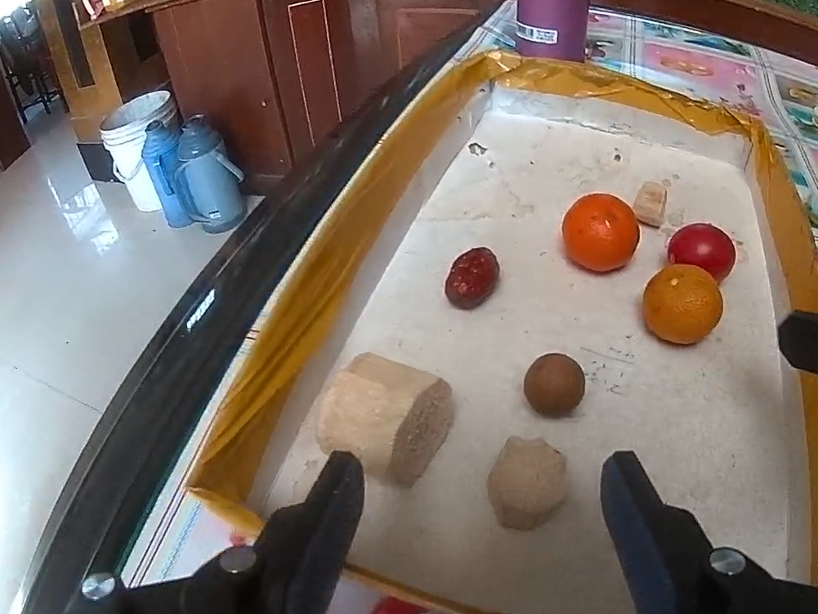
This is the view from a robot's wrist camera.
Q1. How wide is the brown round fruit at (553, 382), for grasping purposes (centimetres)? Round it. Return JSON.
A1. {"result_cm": 2}

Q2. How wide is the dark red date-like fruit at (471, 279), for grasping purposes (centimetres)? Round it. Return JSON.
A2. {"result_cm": 2}

